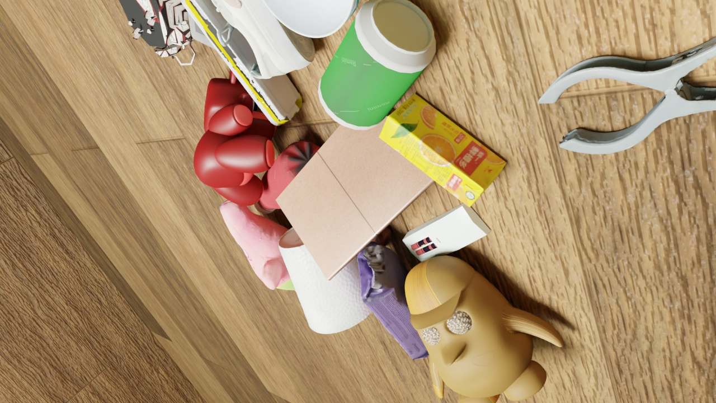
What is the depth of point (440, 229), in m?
0.69
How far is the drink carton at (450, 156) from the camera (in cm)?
58.7
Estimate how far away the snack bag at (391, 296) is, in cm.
77.4
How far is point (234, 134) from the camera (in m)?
0.71
